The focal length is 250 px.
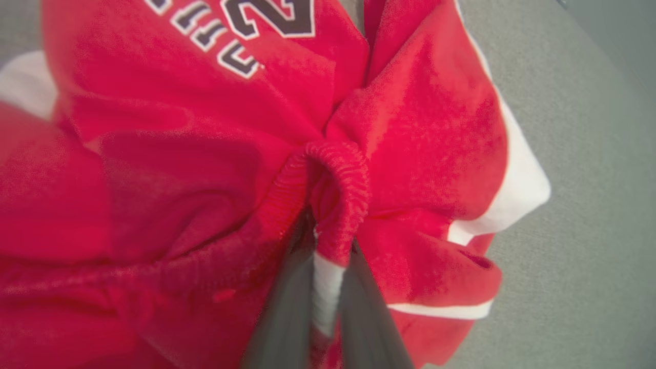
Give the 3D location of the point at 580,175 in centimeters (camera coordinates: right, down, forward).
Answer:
(21.6, -1.9, 20.6)

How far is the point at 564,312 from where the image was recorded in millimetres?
194

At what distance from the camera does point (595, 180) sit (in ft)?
0.718

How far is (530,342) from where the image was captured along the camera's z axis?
17.6 cm

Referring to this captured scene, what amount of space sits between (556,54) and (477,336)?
0.243 m

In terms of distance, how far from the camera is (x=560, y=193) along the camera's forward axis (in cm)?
19.1

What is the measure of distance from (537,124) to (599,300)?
0.185 metres

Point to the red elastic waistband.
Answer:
(343, 169)

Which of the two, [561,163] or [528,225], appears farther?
[561,163]

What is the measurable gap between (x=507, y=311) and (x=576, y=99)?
0.656 feet

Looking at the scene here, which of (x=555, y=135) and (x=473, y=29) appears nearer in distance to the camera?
(x=473, y=29)

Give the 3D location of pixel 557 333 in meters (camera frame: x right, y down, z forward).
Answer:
(0.185, 0.110, 0.192)

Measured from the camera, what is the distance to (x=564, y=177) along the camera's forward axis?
0.636ft

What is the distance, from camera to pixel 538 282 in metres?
0.177

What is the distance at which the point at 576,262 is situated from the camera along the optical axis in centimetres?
20.0

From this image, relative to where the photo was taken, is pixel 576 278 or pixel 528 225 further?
pixel 576 278

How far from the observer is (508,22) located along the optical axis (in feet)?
0.588

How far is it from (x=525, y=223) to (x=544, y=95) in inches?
4.17
